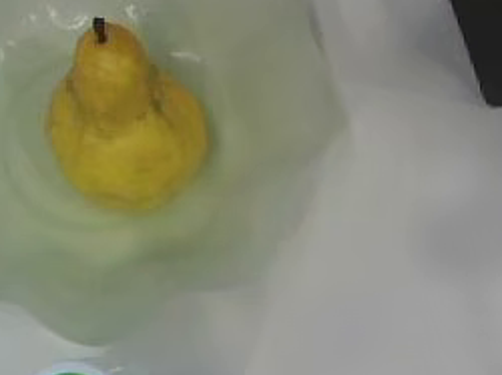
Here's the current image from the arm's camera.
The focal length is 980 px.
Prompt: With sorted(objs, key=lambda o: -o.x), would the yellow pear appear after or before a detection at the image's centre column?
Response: After.

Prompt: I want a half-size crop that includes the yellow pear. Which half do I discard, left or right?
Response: Right.

